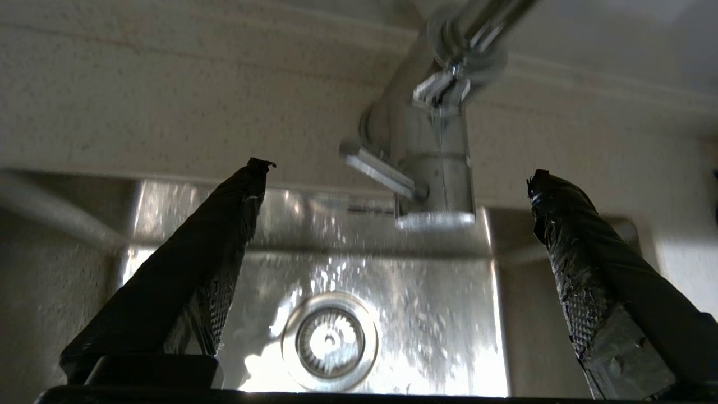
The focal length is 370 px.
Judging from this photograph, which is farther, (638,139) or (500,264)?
(500,264)

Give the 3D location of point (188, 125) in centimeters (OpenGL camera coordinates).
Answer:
(-10.8, 5.2, -23.1)

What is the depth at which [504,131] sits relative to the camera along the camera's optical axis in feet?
1.006

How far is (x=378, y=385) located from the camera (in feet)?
1.436

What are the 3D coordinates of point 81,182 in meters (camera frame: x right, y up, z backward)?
(-0.177, 0.017, -0.231)

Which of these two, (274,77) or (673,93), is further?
(673,93)

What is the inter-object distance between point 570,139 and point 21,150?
0.395m

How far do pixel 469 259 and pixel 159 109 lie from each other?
40.7 centimetres

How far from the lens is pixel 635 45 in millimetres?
267

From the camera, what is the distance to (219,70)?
24.3 cm

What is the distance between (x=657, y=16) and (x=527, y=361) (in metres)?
0.384

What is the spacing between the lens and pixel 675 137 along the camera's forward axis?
1.173 feet

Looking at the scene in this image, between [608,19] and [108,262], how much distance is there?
1.522 ft

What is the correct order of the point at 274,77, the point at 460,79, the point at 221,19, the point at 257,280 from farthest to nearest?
1. the point at 257,280
2. the point at 274,77
3. the point at 221,19
4. the point at 460,79

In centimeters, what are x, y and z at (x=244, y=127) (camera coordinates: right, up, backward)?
(-7.6, 5.3, -24.2)

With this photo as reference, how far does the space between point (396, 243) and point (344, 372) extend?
0.545ft

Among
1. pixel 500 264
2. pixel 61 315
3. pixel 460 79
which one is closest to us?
pixel 460 79

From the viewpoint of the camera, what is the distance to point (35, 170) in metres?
0.205

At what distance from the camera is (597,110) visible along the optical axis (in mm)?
323

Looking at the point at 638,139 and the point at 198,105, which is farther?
the point at 638,139

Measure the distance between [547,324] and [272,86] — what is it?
0.399 m

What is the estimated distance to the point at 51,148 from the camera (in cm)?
20.4

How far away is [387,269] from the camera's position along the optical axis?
1.532 feet
